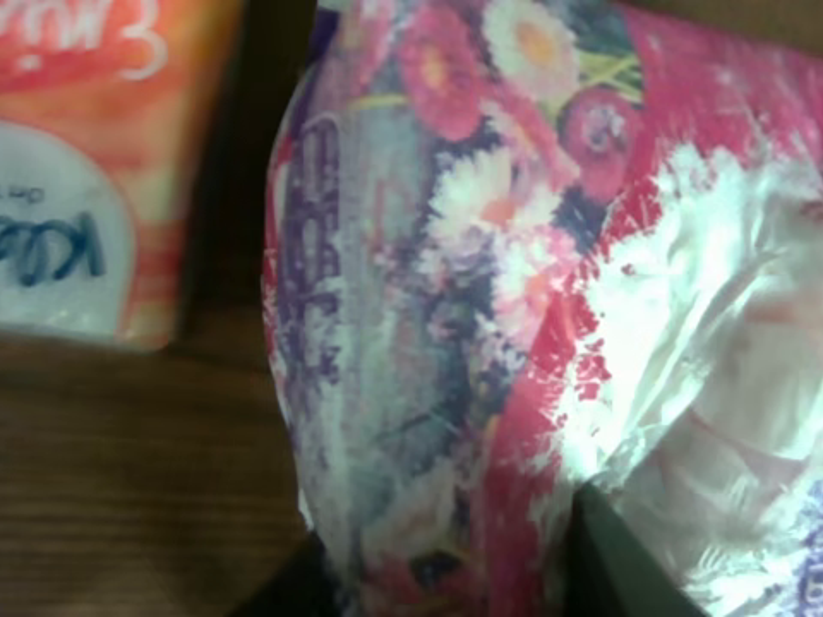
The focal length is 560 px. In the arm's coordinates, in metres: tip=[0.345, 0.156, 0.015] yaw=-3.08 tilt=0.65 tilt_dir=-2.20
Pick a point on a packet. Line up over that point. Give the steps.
Packet: at (71, 83)
Going straight down, the gripper lands at: (463, 510)
Gap right in the image ≈ -0.058 m
Gap up in the image ≈ 0.063 m
Image right, in the arm's axes = (cos(yaw), sin(yaw)) = (cos(-3.08), sin(-3.08)) = (-0.998, -0.062)
Image up, in the arm's axes = (-sin(yaw), cos(yaw)) = (0.062, -0.998)
Move = gap right * image right + gap up * image up = -0.058 * (-0.998, -0.062) + 0.063 * (0.062, -0.998) = (0.062, -0.059) m
New position = tip + move = (0.345, 0.156) + (0.062, -0.059) = (0.407, 0.097) m
Distance to move = sqrt(0.062^2 + (-0.059)^2) = 0.086 m
Lined up before the move (within 0.02 m)? 0.086 >= 0.02, so no
